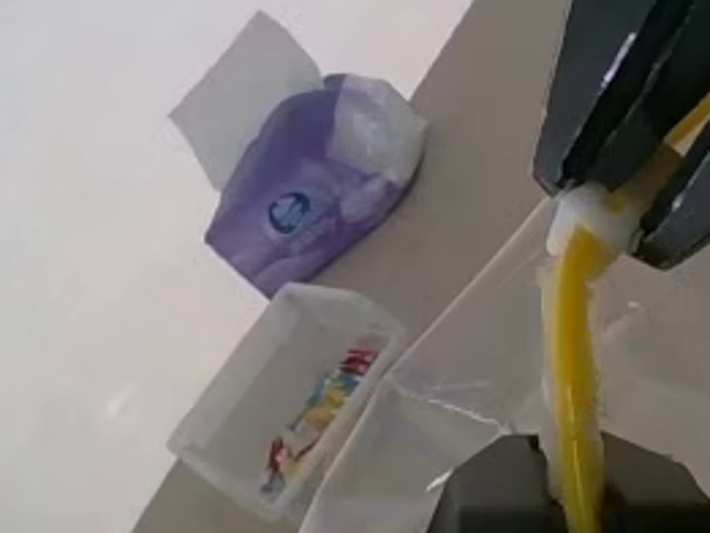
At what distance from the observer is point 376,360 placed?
0.50m

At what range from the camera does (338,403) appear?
0.51 metres

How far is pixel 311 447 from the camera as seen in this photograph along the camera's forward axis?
0.49 m

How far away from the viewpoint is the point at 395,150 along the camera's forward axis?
64.6 centimetres

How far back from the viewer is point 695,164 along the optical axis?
0.263 feet

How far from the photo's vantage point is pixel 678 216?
0.270ft

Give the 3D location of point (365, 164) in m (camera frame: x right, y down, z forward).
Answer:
(0.008, -0.058, 0.637)

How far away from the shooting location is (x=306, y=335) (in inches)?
21.58

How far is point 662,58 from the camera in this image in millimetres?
78

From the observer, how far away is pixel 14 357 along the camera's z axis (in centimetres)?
83.5
